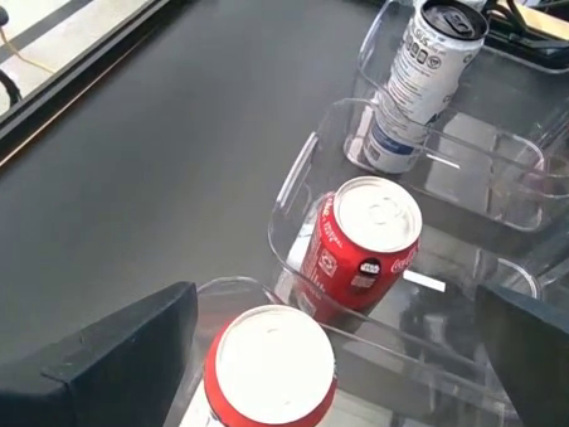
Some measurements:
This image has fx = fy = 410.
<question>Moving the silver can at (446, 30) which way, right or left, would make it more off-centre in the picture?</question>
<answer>right</answer>
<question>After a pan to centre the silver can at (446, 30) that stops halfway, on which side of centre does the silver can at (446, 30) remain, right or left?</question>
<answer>right</answer>
